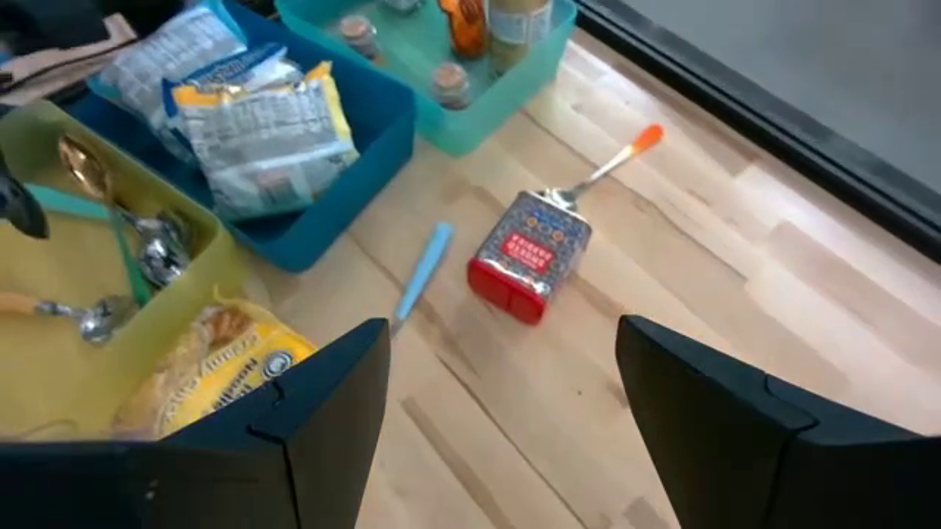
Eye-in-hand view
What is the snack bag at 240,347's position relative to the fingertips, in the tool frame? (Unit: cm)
The fingertips will meet the snack bag at 240,347 after a gripper-frame move of 17.1 centimeters left, 12.0 centimeters down and 19.7 centimeters forward.
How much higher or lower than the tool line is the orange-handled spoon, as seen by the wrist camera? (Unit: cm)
Aligning the fingers with the orange-handled spoon, as seen in the wrist camera, takes a vertical move of 0.8 centimeters up.
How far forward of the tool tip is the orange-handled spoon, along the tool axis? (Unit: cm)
The axial distance from the jaws to the orange-handled spoon is 38.0 centimeters.
